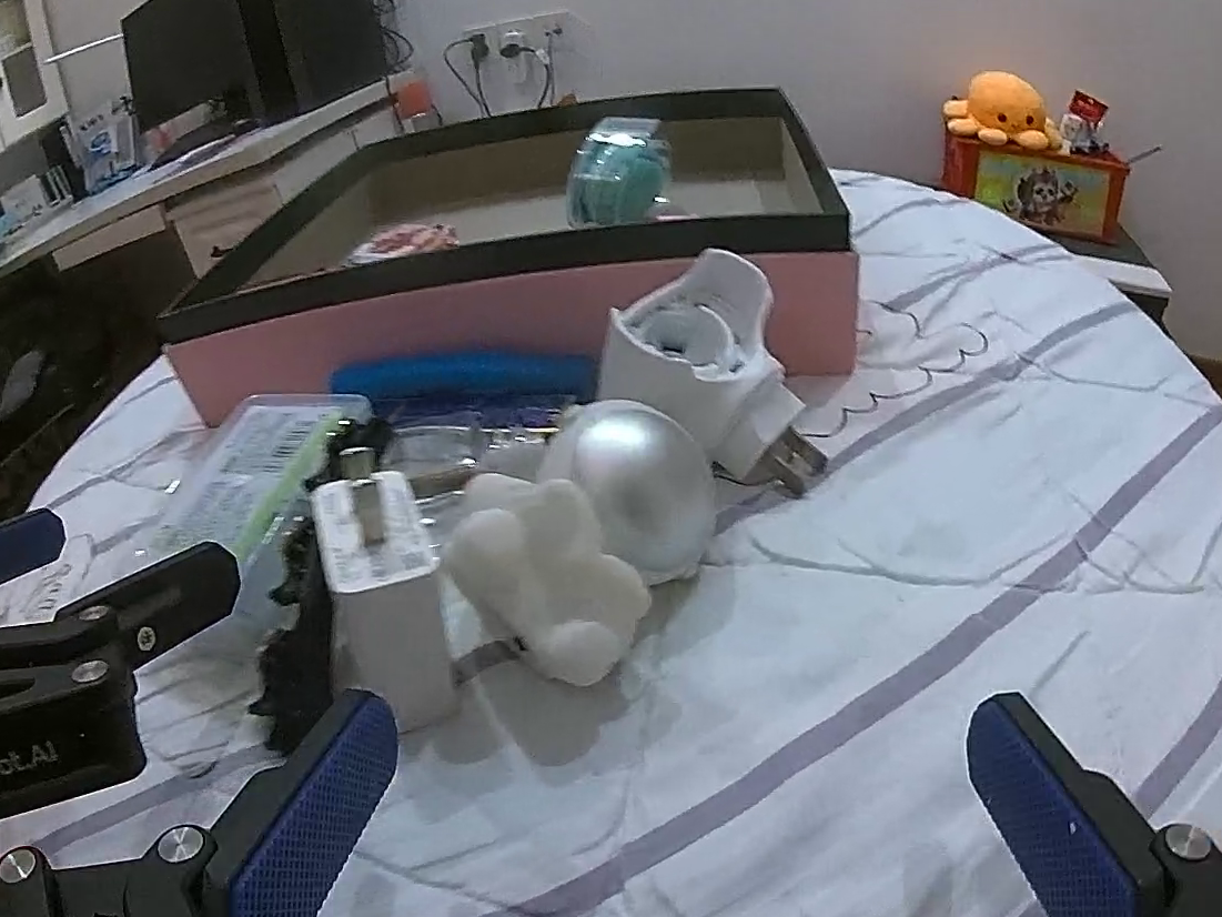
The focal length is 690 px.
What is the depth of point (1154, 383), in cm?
21.4
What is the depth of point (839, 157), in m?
1.221
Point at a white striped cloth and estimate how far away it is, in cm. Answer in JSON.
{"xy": [705, 914], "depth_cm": 11.3}
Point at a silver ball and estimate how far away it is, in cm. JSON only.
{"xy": [644, 473], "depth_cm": 15.9}
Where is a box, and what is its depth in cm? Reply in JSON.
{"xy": [280, 313], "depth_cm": 22.1}
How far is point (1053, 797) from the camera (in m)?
0.076
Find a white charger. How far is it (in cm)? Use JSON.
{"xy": [379, 558], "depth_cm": 13.0}
